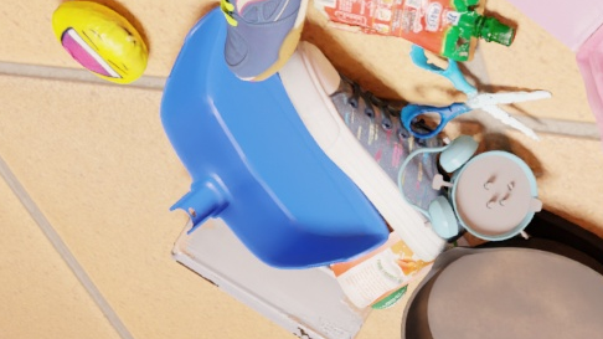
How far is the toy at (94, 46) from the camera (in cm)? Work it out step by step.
Edge pixels: (54, 10), (145, 71)
True size: about 9.9 cm
Size in the image = sqrt((145 - 54)^2 + (71 - 10)^2) = 110 px
Focal length: about 1140 px
Distance from the camera = focal length * true size / size in the image = 1140 * 9.9 / 110 = 102.6 cm
